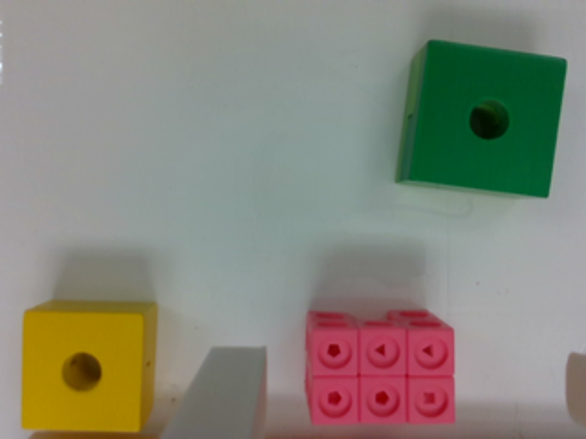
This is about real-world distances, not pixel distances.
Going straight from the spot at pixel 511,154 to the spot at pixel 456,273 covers 6.0 cm.
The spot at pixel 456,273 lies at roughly 26.1 cm from the camera.
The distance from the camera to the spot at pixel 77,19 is 25.6 cm.
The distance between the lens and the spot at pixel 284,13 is 25.9 cm.
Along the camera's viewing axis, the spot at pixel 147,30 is 25.7 cm out.
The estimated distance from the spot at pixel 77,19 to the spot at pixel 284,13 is 9.3 cm.
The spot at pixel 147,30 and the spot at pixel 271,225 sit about 10.5 cm from each other.
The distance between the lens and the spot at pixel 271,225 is 25.8 cm.
